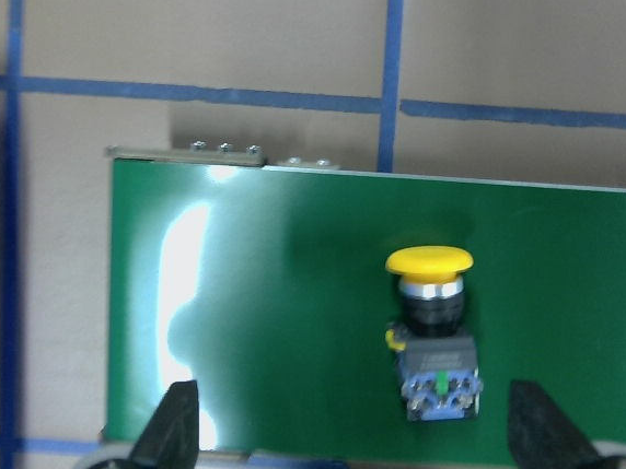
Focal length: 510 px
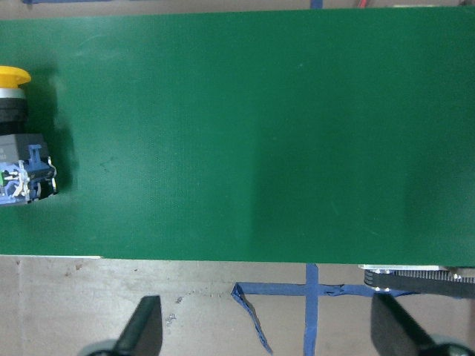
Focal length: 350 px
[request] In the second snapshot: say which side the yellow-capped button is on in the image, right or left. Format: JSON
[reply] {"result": "left"}
